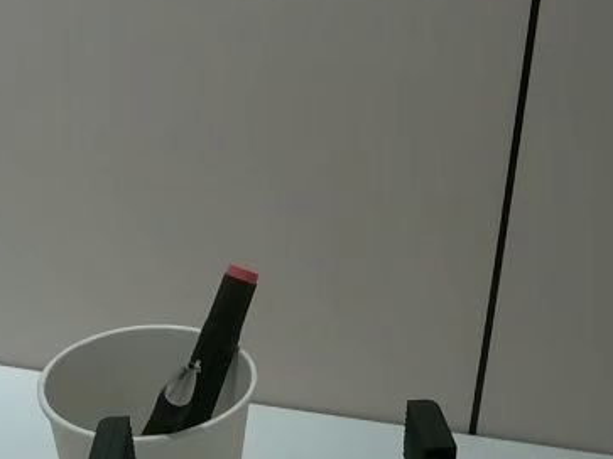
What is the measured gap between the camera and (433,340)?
421mm

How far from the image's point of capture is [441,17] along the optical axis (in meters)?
0.35

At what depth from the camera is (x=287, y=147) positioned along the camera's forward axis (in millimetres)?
388

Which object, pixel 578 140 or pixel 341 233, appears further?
pixel 341 233

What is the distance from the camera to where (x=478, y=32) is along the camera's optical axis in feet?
1.15

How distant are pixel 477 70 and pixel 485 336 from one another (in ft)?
0.53

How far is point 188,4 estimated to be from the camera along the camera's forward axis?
36.5 cm

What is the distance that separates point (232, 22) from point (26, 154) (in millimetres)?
161

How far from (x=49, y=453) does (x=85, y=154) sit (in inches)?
7.30

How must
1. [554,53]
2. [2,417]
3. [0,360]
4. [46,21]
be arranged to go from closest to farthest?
[554,53] → [46,21] → [2,417] → [0,360]

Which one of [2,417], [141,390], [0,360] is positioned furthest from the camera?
[0,360]

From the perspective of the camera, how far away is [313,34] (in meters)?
0.36

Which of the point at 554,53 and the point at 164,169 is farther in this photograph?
the point at 164,169

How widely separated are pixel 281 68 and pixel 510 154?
0.14 metres

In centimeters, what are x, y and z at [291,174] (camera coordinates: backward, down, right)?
(-39.4, -3.2, -1.0)

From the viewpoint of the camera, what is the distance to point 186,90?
0.38 meters

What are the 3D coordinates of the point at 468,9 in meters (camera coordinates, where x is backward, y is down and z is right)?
(-0.347, -0.113, 0.082)

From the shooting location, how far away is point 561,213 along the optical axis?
379mm

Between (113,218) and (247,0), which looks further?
(113,218)

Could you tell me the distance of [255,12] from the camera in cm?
36.2

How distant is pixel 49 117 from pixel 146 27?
86mm

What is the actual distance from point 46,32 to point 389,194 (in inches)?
8.79

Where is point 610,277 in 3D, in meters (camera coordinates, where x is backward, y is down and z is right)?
(-0.388, 0.027, 0.171)
